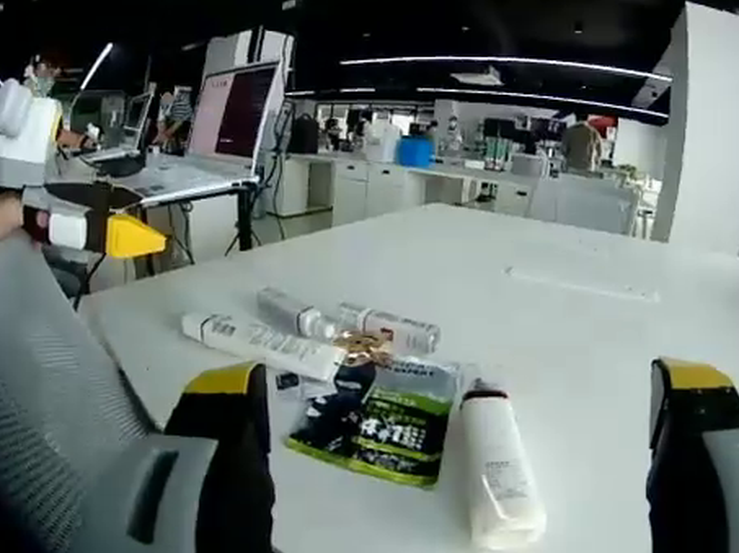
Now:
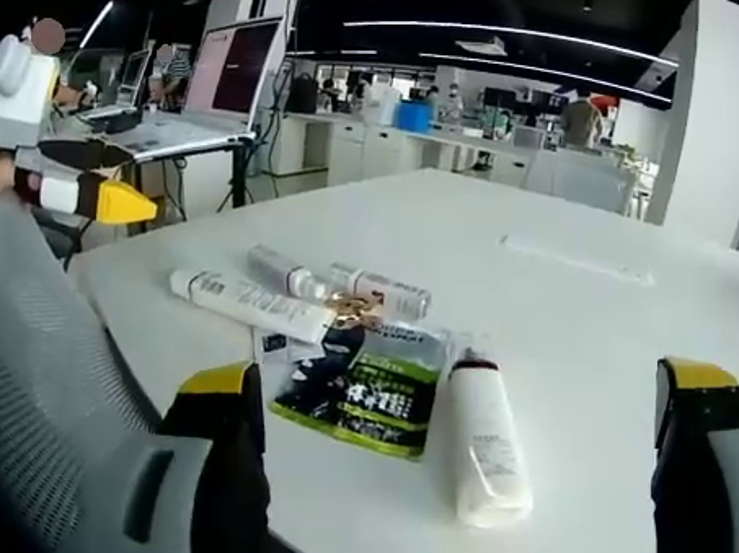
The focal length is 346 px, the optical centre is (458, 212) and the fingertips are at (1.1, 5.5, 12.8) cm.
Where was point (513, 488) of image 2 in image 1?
[524, 510]
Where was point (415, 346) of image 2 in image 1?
[426, 380]
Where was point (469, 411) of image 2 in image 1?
[480, 439]
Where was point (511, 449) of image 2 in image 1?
[522, 473]
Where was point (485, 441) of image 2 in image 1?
[496, 467]
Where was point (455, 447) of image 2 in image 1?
[468, 474]
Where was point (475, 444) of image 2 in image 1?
[487, 470]
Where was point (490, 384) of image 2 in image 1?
[500, 412]
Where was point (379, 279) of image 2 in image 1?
[387, 317]
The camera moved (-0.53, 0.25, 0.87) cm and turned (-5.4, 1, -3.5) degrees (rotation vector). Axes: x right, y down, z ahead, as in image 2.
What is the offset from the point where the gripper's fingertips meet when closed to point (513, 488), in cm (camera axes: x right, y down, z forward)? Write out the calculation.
Match in image 1: (524, 510)
Lens distortion: too large to triangulate
Depth by eye ≈ 13.9 cm
Right of the camera ≈ 2.9 cm
Down from the camera ≈ 14.8 cm
Offset = (right, down, depth) - fingertips = (2.9, 14.8, 13.9) - (1.1, 5.5, 12.8) = (1.8, 9.3, 1.1) cm
Between the fingers? no
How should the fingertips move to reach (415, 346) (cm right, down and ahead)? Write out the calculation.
Match in image 1: (426, 380)
Lens distortion: too large to triangulate
Depth by eye ≈ 30.4 cm
Right of the camera ≈ -4.1 cm
Down from the camera ≈ 12.5 cm
Offset = (right, down, depth) - fingertips = (-4.1, 12.5, 30.4) - (1.1, 5.5, 12.8) = (-5.2, 7.0, 17.6) cm
Between the fingers? no
